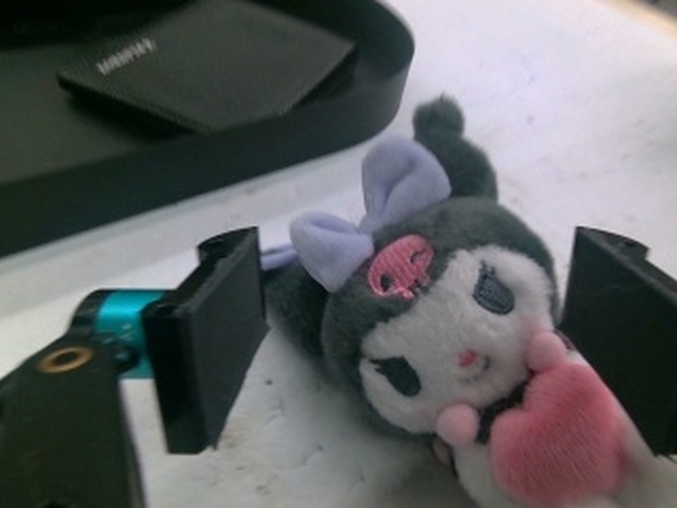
From the camera's viewpoint, the farther of the pink heart seen at (561, 439) and the spot at pixel (98, 354) is the pink heart seen at (561, 439).
The distance of the pink heart seen at (561, 439) from the spot at pixel (352, 98) is about 16 centimetres.
From where the picture was taken, the spot at pixel (13, 168) is about 19 centimetres away.
Along the camera's viewing axis, the spot at pixel (398, 341) is 11 centimetres out.
Of the spot at pixel (629, 231) and the spot at pixel (92, 286), the more remote from the camera is the spot at pixel (629, 231).
